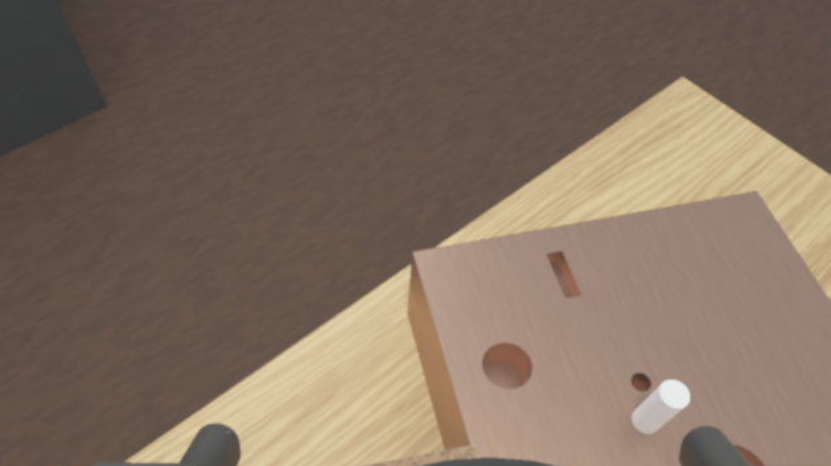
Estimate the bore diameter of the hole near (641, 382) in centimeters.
~1.0 centimetres
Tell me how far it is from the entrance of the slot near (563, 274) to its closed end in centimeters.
~1.0 centimetres
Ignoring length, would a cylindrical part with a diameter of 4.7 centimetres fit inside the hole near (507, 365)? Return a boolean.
false
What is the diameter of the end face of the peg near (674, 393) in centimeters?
~1.3 centimetres
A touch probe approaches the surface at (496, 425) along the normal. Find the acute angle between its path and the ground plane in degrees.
~90°
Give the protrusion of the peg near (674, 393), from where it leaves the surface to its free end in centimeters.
~3.4 centimetres
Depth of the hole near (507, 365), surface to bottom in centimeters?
~2.2 centimetres
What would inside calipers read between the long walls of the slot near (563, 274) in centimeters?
~0.9 centimetres
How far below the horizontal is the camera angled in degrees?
~54°
